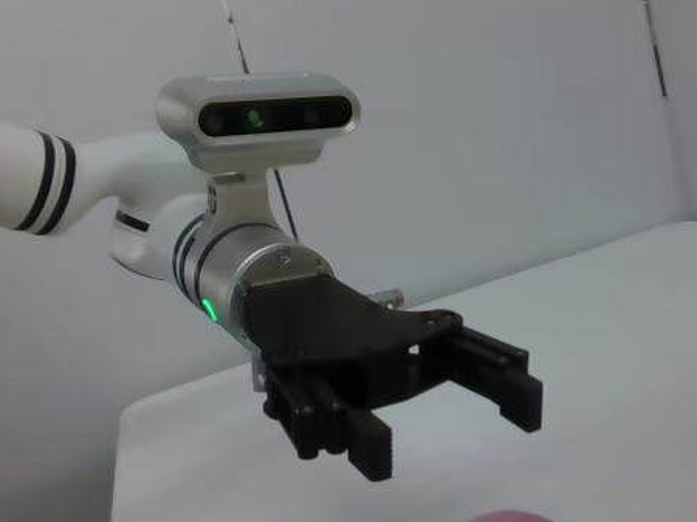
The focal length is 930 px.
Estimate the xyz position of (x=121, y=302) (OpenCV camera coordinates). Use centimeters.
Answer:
(-20.9, 3.8, 88.9)

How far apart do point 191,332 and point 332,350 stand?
1.819 ft

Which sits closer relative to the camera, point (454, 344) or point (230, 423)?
point (454, 344)

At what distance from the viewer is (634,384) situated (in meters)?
0.627

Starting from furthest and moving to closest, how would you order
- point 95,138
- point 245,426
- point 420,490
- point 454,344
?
point 95,138
point 245,426
point 420,490
point 454,344

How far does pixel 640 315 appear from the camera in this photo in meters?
0.745

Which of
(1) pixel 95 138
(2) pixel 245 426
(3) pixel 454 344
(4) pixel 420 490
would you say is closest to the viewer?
(3) pixel 454 344

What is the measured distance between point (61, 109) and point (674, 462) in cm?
59.4

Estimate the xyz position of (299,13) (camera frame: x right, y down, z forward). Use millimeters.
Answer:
(-45, -228, 862)

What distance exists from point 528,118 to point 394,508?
49.6 centimetres

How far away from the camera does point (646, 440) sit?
0.549 metres

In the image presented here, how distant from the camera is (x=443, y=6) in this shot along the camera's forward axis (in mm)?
886

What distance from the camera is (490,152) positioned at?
36.52 inches

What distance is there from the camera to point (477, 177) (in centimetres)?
93.0

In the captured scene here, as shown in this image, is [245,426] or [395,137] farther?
[395,137]

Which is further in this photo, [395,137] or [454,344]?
[395,137]

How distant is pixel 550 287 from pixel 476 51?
23.9cm

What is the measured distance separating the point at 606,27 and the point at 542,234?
0.218m

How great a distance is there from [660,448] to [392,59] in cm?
48.3

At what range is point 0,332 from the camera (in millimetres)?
874

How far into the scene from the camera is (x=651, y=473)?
1.684 ft

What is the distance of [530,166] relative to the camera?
0.938 m

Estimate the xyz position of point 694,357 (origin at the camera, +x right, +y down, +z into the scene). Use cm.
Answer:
(24.0, 6.7, 64.2)
